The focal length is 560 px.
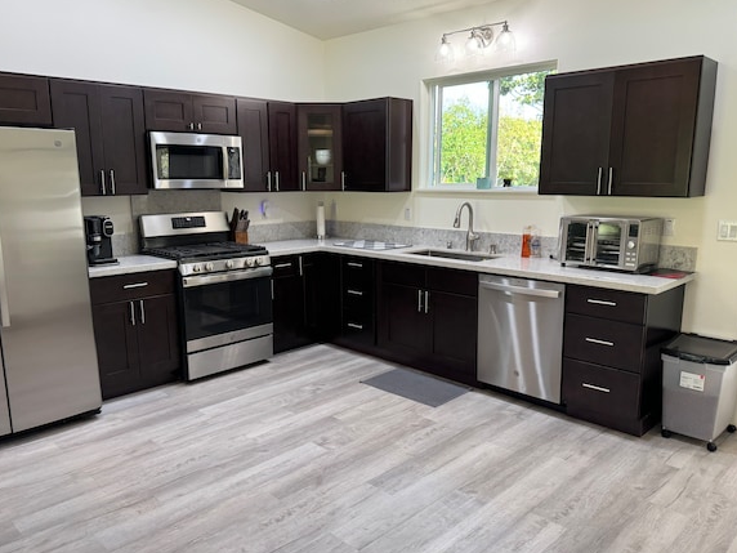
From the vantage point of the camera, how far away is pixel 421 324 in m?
4.23

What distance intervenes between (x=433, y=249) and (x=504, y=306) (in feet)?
3.91

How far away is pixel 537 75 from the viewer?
4129mm

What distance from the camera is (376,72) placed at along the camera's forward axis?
5.06m

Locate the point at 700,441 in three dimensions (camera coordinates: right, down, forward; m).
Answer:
(1.87, 0.93, 3.16)

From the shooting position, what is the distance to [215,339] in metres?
4.17

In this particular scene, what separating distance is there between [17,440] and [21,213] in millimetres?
1320

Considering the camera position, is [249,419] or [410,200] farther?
[410,200]

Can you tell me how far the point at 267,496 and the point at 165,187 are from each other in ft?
8.08

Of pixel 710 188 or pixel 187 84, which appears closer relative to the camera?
pixel 710 188

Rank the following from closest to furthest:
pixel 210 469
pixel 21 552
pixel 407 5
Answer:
pixel 21 552
pixel 210 469
pixel 407 5

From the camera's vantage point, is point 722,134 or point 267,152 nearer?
point 722,134

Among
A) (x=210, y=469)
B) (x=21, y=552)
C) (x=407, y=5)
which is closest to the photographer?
(x=21, y=552)

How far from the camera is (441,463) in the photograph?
293cm

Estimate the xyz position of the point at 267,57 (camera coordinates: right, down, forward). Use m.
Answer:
(-0.92, -1.98, 5.05)

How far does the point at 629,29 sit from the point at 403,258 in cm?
210

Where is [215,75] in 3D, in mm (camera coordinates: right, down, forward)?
(-1290, -1696, 4710)

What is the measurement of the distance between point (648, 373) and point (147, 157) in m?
3.59

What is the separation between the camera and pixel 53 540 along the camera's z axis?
2.32m

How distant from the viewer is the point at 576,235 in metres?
3.56

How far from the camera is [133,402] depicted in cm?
374

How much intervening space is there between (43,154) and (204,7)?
2.18 m

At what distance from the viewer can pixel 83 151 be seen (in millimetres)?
3688
